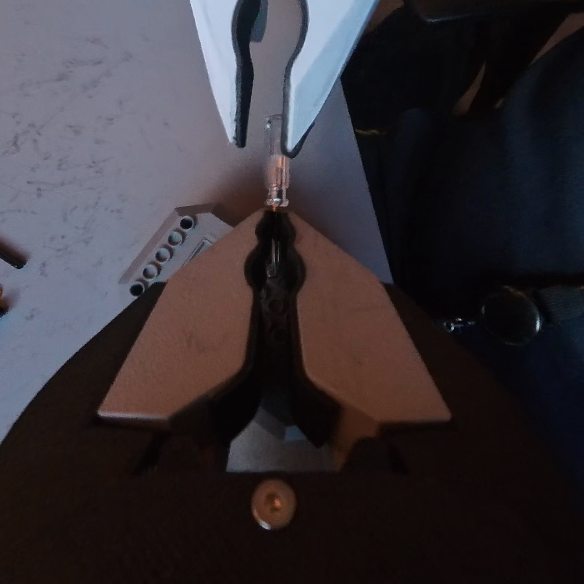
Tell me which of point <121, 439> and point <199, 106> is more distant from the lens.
When point <121, 439> and point <199, 106> are compared by camera distance, the farther is point <199, 106>.
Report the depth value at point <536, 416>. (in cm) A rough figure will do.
Measured from the camera, point <536, 416> is 20 cm away.
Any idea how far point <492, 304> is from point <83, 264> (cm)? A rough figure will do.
In the real scene, point <492, 304> and point <83, 264> are separated by 21 cm, point to point.
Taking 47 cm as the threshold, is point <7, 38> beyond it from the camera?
nope
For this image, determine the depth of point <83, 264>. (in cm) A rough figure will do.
Point <83, 264> lies at roughly 18 cm from the camera.
